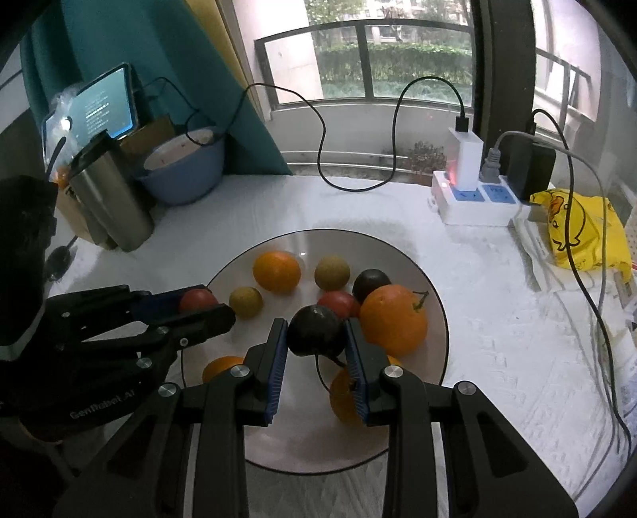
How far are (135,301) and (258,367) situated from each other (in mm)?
109

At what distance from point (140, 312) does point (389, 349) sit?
15.2cm

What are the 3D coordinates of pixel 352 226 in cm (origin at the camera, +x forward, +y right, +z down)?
(24.3, 3.7, -3.4)

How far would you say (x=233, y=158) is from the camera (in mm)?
339

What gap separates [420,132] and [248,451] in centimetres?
174.3

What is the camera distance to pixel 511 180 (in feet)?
0.648

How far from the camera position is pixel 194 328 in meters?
0.117

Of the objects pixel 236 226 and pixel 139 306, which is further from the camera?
pixel 236 226

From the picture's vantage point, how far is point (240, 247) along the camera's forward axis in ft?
0.816

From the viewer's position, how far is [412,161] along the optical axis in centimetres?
136.3

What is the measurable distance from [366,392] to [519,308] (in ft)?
0.540

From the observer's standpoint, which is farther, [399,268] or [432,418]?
[399,268]

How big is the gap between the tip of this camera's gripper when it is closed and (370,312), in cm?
3.1

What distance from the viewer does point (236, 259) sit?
19.5 centimetres

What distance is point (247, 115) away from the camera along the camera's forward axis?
26.3 centimetres

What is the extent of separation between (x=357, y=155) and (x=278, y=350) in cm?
176.1

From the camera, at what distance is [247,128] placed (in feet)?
0.908

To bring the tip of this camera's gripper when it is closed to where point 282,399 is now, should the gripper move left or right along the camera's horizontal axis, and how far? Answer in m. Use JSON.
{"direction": "left", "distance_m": 0.022}

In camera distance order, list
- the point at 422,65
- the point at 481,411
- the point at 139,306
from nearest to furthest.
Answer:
the point at 481,411 < the point at 139,306 < the point at 422,65

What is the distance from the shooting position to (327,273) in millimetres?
178

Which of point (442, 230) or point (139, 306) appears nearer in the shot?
point (139, 306)

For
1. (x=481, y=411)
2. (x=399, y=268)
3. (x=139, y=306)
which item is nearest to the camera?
(x=481, y=411)

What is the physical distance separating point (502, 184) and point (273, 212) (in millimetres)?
272

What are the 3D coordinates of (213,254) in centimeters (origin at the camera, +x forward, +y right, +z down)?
(24.9, -11.0, -0.7)

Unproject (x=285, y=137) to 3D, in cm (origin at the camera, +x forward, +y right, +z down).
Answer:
(178.5, -23.6, -98.7)

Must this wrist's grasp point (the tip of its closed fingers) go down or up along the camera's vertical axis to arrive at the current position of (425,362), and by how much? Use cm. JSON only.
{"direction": "down", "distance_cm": 2.1}

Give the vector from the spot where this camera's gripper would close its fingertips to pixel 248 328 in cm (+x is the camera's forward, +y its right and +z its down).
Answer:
(4.9, -5.2, 1.6)
